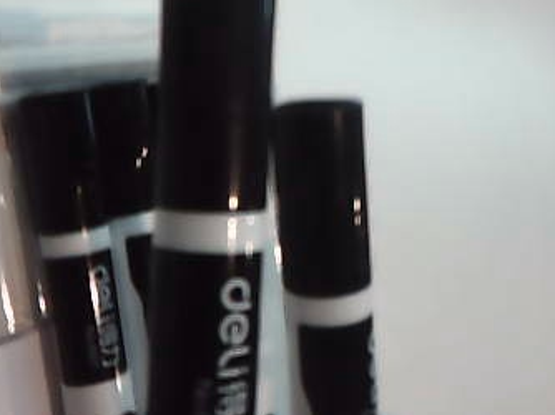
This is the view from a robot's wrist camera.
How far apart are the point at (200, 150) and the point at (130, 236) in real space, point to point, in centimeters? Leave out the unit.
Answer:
8.8
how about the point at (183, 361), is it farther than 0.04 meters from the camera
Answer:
yes
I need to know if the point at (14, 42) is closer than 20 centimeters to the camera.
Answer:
yes
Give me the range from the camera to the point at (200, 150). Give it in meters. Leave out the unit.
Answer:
0.085
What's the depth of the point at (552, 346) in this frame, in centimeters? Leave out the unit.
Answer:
36.9
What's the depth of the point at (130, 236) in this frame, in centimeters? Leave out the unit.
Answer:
16.9
